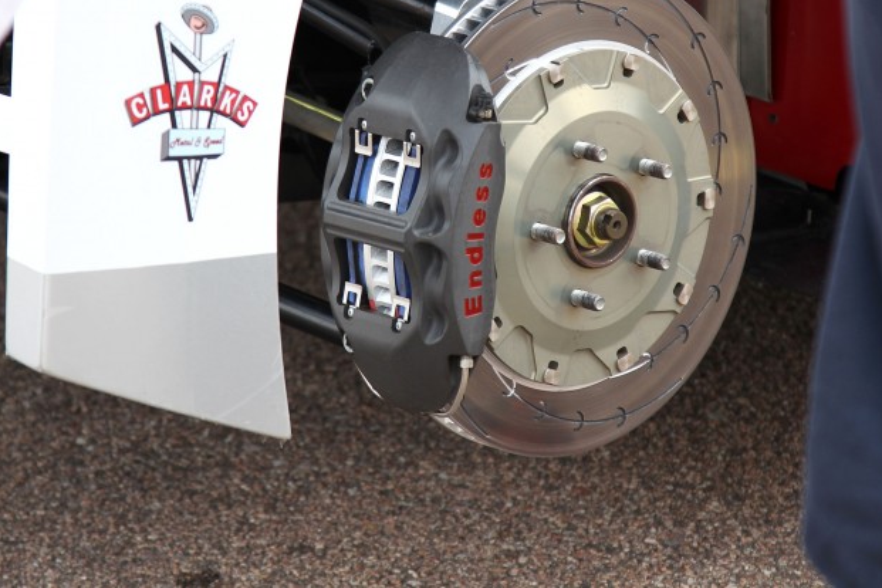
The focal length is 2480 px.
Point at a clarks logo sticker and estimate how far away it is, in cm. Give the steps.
Location: (192, 100)
Edges: (192, 3), (192, 219)
Size in pixels = 219 - 3 = 216 px
Actual size ≈ 14.9 cm
Depth = focal length · actual size / size in pixels = 2480 · 14.9 / 216 = 171.1 cm
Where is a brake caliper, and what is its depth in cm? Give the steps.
Location: (414, 220)
Edges: (408, 408), (422, 33)
Size in pixels = √((422 - 408)² + (408 - 33)²) = 375 px
Actual size ≈ 26.4 cm
Depth = focal length · actual size / size in pixels = 2480 · 26.4 / 375 = 174.6 cm
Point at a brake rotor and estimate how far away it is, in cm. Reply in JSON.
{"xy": [604, 205], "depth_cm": 186.5}
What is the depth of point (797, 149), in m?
2.166
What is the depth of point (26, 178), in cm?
167.6
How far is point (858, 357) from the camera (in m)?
1.226
